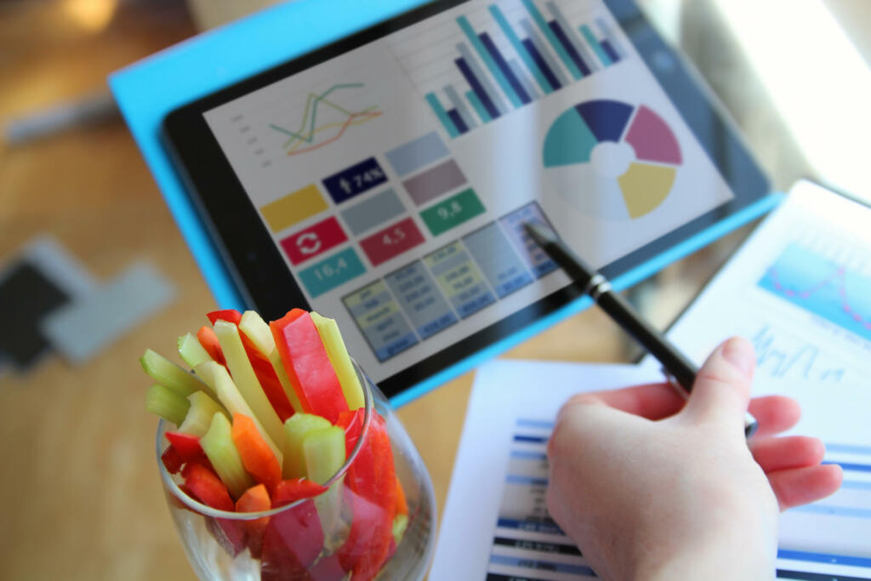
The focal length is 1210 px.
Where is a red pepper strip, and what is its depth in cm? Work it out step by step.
Pixel: (310, 367)
Edge pixels: (286, 317), (334, 423)
Apparent size = √((334 − 286)² + (423 − 317)²) = 116 px
Real size ≈ 4.1 cm
Distance from the camera = focal length × real size / apparent size = 1210 × 4.1 / 116 = 42.8 cm
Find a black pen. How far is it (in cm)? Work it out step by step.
Pixel: (623, 313)
Edge pixels: (527, 222), (752, 435)
Apparent size = √((752 − 527)² + (435 − 222)²) = 310 px
Real size ≈ 13.6 cm
Distance from the camera = focal length × real size / apparent size = 1210 × 13.6 / 310 = 53.1 cm
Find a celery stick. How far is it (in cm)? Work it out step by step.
Pixel: (247, 378)
Edge pixels: (219, 321), (278, 441)
Apparent size = √((278 − 219)² + (441 − 321)²) = 134 px
Real size ≈ 4.7 cm
Distance from the camera = focal length × real size / apparent size = 1210 × 4.7 / 134 = 42.4 cm
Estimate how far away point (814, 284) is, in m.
0.551
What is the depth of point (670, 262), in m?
0.566
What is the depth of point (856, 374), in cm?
52.2
